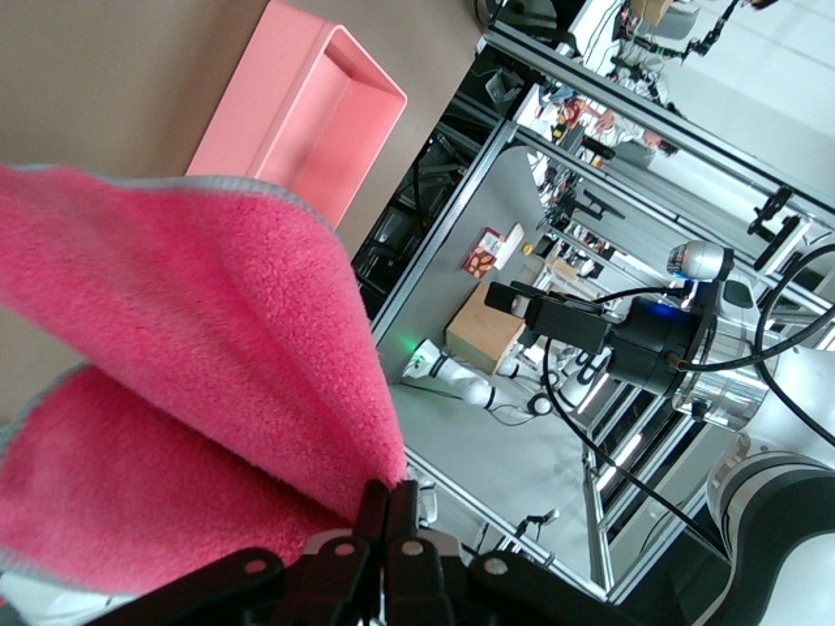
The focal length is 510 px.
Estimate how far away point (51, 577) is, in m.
0.154
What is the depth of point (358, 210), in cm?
105.8
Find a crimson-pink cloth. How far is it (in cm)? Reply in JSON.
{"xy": [204, 290], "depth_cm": 17.2}
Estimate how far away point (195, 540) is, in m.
0.160
